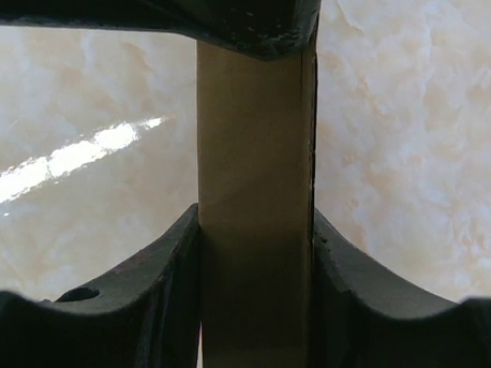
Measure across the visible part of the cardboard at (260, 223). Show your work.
True span ~ 3.2 cm
Edges: (199, 223), (311, 223)
Apparent span = 311 - 199 = 112 px
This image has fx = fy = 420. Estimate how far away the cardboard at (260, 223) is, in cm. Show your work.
Distance = focal length * true span / apparent span = 420 * 3.2 / 112 = 12.0 cm
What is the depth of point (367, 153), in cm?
27.1
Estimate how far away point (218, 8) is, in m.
0.08
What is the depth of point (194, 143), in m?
0.25
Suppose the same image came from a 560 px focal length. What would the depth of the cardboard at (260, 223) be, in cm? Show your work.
Distance = focal length * true span / apparent span = 560 * 3.2 / 112 = 16.0 cm
